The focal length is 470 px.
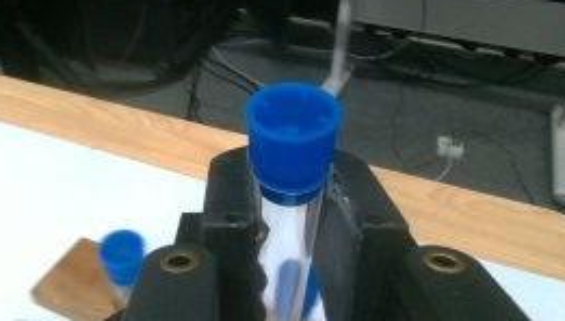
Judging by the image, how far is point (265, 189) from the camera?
0.074 m

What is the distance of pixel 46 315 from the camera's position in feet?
0.897

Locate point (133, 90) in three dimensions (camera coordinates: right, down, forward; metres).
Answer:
(-0.541, -0.255, 1.661)

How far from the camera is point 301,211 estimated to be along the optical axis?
0.076 meters

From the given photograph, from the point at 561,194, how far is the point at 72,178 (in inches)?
52.59

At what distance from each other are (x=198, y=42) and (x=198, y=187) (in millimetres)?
1573

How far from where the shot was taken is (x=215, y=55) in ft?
6.403

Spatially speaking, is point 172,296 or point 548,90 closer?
point 172,296

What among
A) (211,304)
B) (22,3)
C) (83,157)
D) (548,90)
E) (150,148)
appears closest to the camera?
(211,304)

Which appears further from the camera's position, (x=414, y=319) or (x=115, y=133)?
(x=115, y=133)

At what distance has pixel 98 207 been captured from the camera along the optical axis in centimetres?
34.9

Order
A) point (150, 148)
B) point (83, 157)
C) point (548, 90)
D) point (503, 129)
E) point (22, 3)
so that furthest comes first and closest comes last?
point (548, 90)
point (503, 129)
point (22, 3)
point (150, 148)
point (83, 157)

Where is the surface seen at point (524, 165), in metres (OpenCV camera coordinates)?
(0.716, 0.016, 1.469)

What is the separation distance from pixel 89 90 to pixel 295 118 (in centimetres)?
161.6

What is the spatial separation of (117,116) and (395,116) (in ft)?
4.228

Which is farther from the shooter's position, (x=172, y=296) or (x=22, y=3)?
(x=22, y=3)

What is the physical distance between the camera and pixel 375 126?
1585 mm

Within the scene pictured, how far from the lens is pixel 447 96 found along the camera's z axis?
175.5 centimetres

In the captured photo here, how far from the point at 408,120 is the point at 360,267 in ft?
5.278

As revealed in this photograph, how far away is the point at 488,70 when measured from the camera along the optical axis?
192.4 cm

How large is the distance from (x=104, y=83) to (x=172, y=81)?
0.267 metres

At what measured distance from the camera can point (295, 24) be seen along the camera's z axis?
7.278ft

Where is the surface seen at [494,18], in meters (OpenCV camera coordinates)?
(0.646, -0.436, 1.510)
